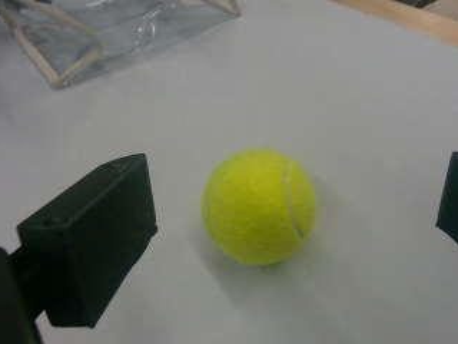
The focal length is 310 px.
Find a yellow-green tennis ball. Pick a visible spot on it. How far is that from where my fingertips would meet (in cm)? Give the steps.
Where the fingertips would meet: pixel (298, 190), depth ≈ 11.2 cm
Yellow-green tennis ball: pixel (258, 209), depth ≈ 15.3 cm
Ahead = object depth - fingertip depth = 15.3 - 11.2 = 4.1 cm
Right of the fingertips ≈ -1.7 cm
Down from the fingertips ≈ 1.2 cm
Distance = sqrt(ahead^2 + right^2 + down^2) = sqrt(4.1^2 + (-1.7)^2 + 1.2^2) = 4.6 cm
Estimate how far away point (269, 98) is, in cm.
30.3
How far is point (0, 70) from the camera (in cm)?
37.1
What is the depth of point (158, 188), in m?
0.241
